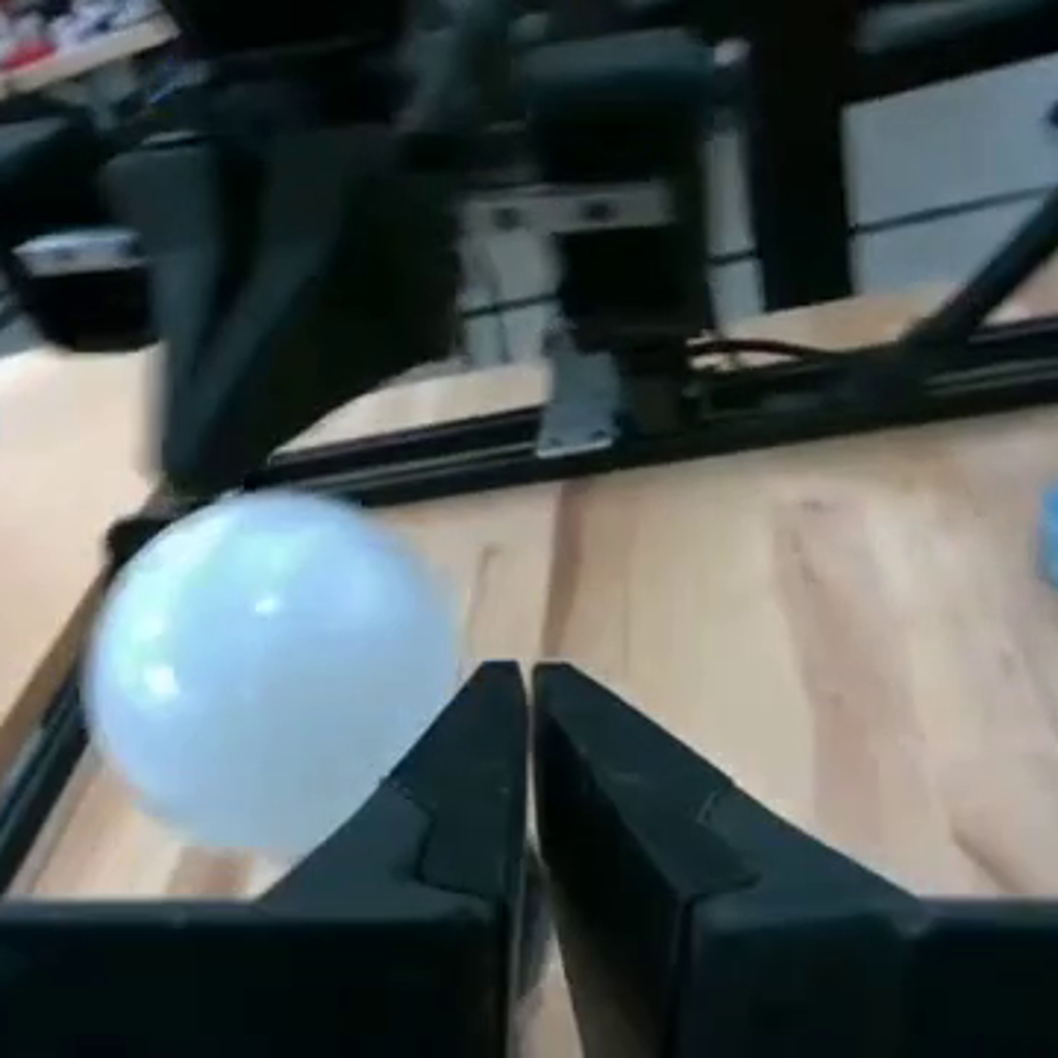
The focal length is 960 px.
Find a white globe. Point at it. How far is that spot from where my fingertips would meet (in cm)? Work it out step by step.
Where the fingertips would meet: pixel (528, 704), depth ≈ 11.0 cm
White globe: pixel (271, 659), depth ≈ 13.7 cm
Ahead = object depth − fingertip depth = 13.7 − 11.0 = 2.7 cm
Right of the fingertips ≈ -3.4 cm
Down from the fingertips ≈ -0.2 cm
Straight-line distance = √(ahead² + right² + down²) = √(2.7² + (-3.4)² + (-0.2)²) = 4.3 cm
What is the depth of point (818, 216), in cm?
85.1
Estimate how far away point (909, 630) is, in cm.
47.1
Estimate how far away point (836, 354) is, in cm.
62.5
